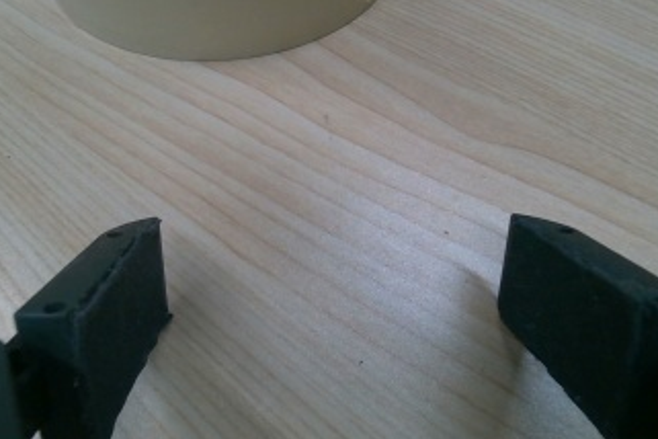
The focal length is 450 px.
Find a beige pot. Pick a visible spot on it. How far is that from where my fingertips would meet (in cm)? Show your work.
Where the fingertips would meet: at (329, 234), depth: about 11.2 cm
Beige pot: at (197, 11), depth: about 12.6 cm
Forward = object depth - fingertip depth = 12.6 - 11.2 = 1.4 cm
Right of the fingertips: about -3.6 cm
Down from the fingertips: about -6.2 cm
Straight-line distance = sqrt(forward^2 + right^2 + down^2) = sqrt(1.4^2 + (-3.6)^2 + (-6.2)^2) = 7.3 cm
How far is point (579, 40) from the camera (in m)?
0.146
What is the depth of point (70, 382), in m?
0.056
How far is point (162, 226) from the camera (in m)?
0.113
